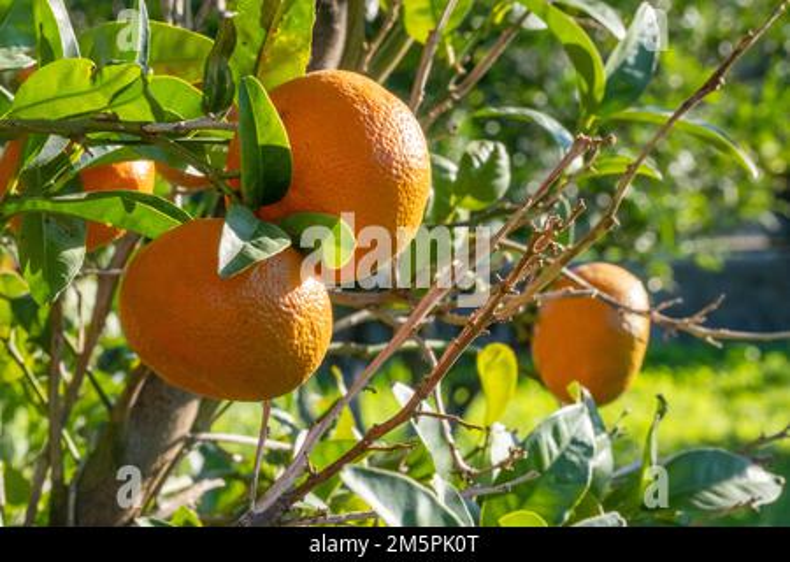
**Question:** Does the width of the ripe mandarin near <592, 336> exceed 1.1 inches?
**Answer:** yes

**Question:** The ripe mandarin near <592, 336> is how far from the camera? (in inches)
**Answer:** 36.2 inches

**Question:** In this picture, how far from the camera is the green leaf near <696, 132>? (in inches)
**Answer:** 35.4 inches

